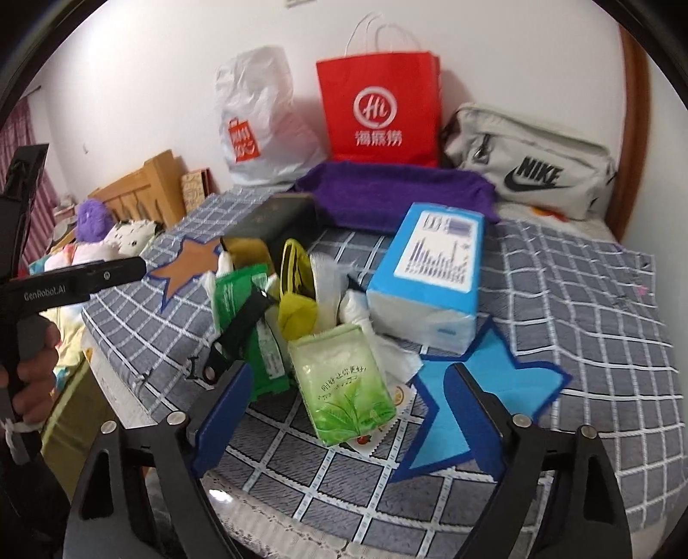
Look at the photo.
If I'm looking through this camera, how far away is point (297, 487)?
148 mm
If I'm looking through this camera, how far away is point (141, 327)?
278 mm
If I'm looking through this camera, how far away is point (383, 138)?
458 mm
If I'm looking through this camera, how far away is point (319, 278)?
210 mm
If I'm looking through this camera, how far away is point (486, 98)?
404 mm
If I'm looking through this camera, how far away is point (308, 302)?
191 mm
